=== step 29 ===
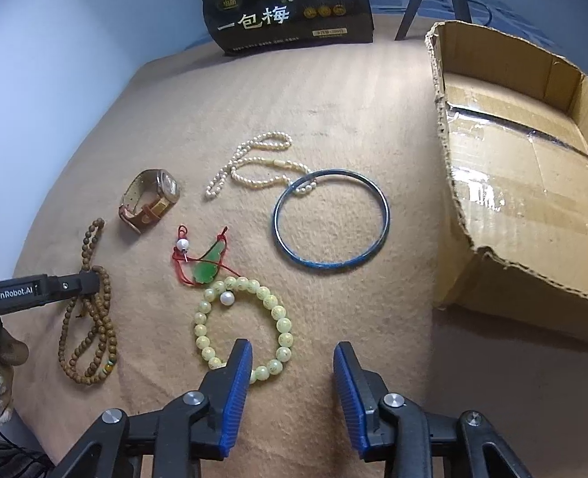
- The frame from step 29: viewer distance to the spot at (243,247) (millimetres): 170
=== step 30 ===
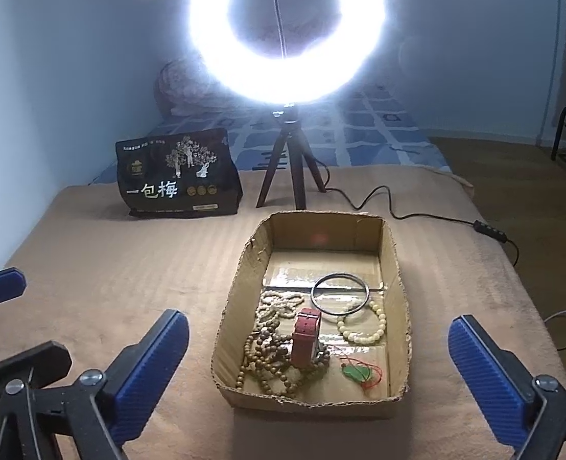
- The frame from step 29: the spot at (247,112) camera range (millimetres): 255
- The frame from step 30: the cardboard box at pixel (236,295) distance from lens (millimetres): 335
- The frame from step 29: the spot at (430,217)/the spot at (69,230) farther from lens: spot at (69,230)
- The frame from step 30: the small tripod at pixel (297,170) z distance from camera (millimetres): 487
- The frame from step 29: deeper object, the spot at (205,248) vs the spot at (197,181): spot at (197,181)
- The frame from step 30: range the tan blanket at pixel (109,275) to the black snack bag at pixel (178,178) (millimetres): 209
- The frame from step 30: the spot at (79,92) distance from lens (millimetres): 726
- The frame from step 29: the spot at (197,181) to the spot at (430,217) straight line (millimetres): 178
